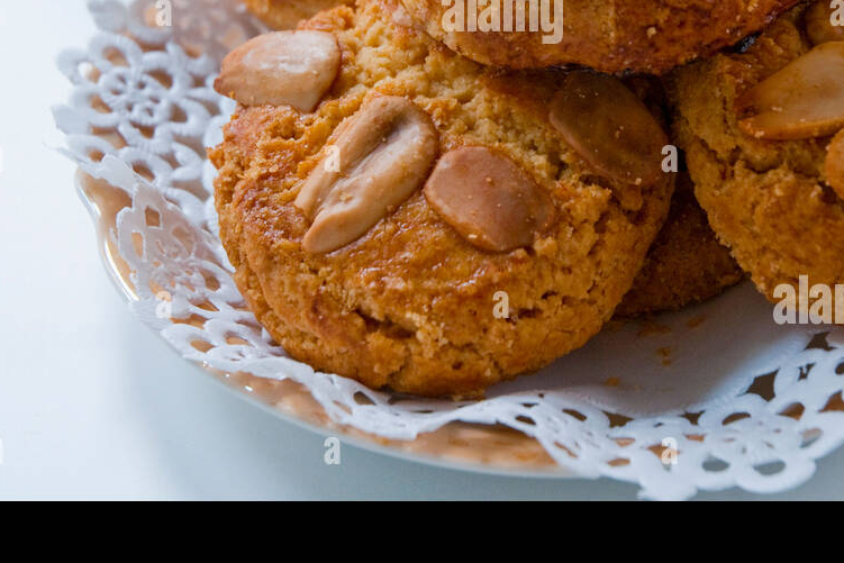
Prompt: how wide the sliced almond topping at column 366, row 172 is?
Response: Something like 0.013 metres.

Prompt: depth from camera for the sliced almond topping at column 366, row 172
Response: The depth is 0.277 metres.

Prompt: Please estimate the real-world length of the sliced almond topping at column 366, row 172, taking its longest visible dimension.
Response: 0.025 metres.

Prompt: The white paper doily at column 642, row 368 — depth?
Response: 0.282 metres or so.

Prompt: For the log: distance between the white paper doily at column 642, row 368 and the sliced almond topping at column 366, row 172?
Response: I'd say 0.047 metres.

